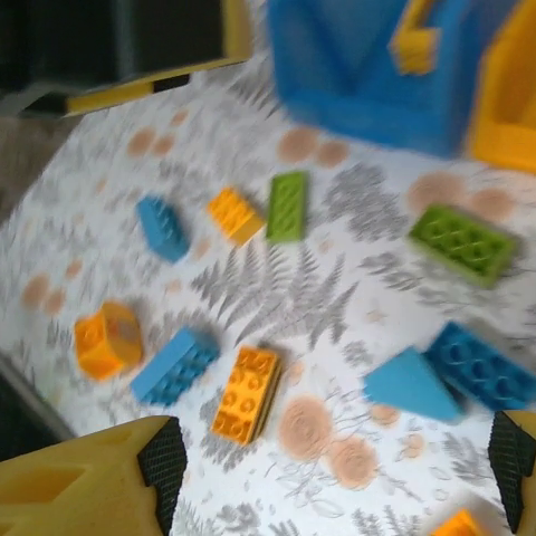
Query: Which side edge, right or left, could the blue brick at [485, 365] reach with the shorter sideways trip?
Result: right
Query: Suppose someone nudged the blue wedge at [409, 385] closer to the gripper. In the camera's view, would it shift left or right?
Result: left
